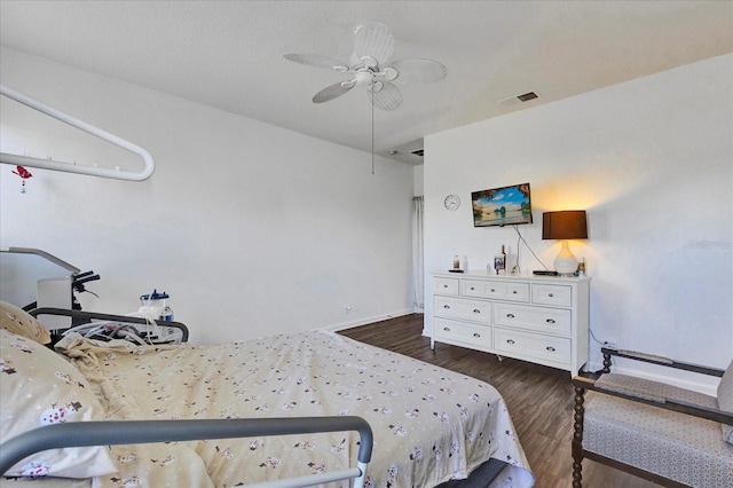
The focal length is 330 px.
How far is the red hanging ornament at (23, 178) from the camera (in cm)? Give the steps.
Endpoints: (15, 167), (26, 191)
Real size ≈ 21.3 cm
Size in pixels = √((26 − 15)² + (191 − 167)²) = 26 px
Depth = focal length × real size ÷ size in pixels = 330 × 21.3 ÷ 26 = 270.3 cm
